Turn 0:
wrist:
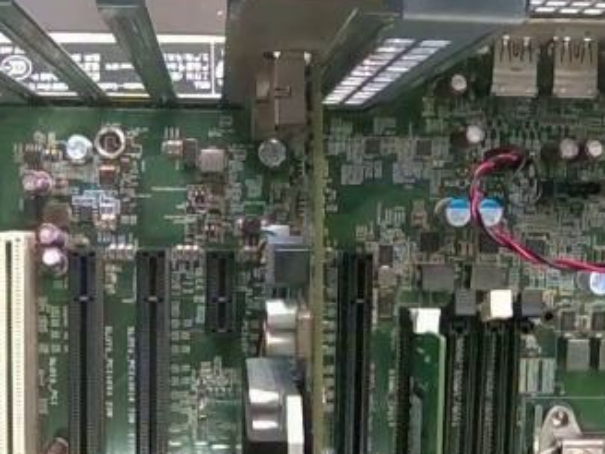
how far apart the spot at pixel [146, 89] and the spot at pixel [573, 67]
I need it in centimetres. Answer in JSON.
{"result_cm": 12}
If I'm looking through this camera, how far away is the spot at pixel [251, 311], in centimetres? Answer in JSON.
{"result_cm": 22}
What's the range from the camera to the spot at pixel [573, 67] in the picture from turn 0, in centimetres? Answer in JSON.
{"result_cm": 22}
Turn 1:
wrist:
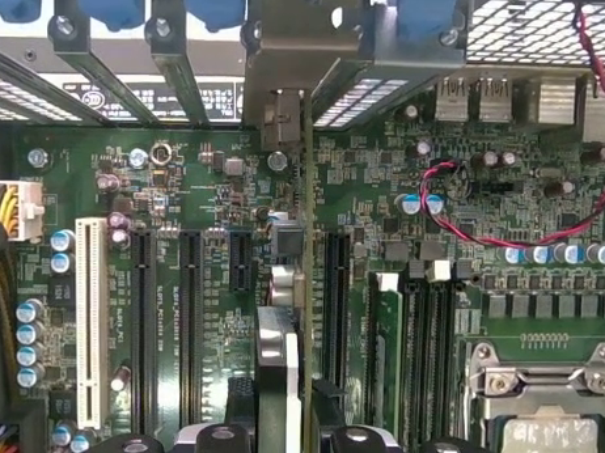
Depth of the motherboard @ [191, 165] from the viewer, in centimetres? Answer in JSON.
{"result_cm": 21}
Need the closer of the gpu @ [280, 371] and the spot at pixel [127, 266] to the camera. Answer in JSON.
{"result": "gpu @ [280, 371]"}
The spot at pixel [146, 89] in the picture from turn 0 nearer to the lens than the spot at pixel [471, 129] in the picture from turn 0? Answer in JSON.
{"result": true}
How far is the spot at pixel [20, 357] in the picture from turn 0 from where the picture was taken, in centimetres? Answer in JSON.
{"result_cm": 21}
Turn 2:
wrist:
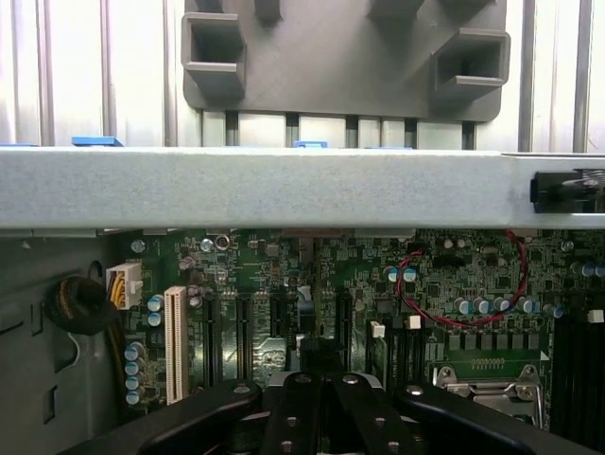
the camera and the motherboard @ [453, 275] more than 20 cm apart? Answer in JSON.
{"result": true}
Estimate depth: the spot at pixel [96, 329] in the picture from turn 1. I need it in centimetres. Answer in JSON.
{"result_cm": 20}
